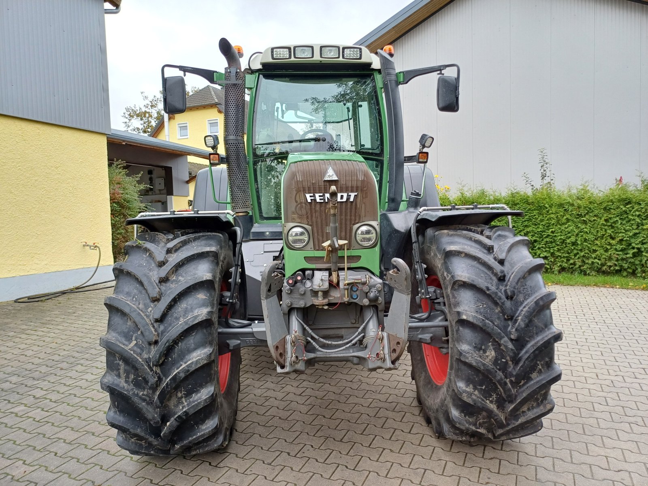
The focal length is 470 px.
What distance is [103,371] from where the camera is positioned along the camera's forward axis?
457 cm

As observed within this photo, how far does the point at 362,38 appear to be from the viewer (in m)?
12.6

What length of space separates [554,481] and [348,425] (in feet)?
4.20

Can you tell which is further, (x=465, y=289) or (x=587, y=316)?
(x=587, y=316)

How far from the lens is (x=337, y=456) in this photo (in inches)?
110

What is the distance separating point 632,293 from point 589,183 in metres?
3.67

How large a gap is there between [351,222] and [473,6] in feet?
36.6

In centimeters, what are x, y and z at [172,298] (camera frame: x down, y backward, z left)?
(29, -243, 79)

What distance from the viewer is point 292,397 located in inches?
147

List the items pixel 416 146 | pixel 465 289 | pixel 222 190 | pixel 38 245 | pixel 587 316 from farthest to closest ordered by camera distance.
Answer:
pixel 416 146 > pixel 38 245 > pixel 587 316 > pixel 222 190 > pixel 465 289

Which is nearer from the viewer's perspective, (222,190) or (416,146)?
(222,190)

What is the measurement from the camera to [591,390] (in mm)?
3848

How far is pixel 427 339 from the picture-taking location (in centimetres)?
270

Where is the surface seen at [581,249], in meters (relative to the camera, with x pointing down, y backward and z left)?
(0.12, -8.65, -4.79)

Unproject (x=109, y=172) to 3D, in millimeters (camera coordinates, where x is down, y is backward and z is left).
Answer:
(-1644, -10898, 5018)

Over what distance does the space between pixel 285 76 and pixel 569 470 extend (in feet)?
10.5

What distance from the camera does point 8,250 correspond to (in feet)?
24.2

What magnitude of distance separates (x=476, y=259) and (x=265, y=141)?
1.93 m

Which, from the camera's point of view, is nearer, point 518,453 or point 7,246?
point 518,453

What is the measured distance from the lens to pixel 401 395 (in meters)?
3.70

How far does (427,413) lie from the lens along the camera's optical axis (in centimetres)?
306

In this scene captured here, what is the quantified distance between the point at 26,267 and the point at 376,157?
6.77m

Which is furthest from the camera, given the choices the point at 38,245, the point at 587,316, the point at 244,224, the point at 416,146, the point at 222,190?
the point at 416,146
